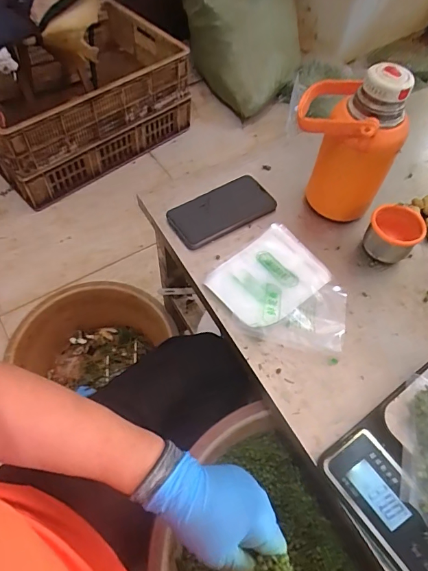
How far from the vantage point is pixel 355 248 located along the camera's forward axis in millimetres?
596

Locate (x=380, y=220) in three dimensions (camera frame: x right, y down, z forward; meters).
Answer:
(0.229, -0.089, 0.564)

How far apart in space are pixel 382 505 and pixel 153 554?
0.791 feet

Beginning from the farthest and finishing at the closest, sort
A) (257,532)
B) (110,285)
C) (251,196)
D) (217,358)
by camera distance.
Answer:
(110,285) → (251,196) → (217,358) → (257,532)

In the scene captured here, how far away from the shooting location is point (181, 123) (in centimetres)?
145.1

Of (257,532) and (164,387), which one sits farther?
(164,387)

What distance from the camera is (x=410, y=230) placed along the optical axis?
54.8 centimetres

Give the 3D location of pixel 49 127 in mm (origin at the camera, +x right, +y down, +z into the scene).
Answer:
(-432, -412, 1075)

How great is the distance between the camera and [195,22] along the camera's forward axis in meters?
1.513

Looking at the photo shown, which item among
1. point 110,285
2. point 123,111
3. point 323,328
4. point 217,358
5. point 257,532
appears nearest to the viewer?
point 257,532

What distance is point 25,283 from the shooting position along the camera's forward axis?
3.579 feet

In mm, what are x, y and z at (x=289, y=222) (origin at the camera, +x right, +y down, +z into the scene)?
(112, -95, 613)

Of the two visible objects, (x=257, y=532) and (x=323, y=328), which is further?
(x=323, y=328)

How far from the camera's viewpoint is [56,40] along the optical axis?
1.026 m

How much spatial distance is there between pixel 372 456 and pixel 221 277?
269mm

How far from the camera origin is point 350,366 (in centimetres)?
48.9

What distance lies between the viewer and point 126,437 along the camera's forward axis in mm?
359

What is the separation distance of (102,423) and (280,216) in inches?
15.56

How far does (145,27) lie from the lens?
4.771 ft

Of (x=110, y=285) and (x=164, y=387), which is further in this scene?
(x=110, y=285)

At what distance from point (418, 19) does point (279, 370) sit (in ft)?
7.044

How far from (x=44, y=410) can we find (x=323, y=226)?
1.511ft

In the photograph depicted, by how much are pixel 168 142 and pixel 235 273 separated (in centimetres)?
103.1
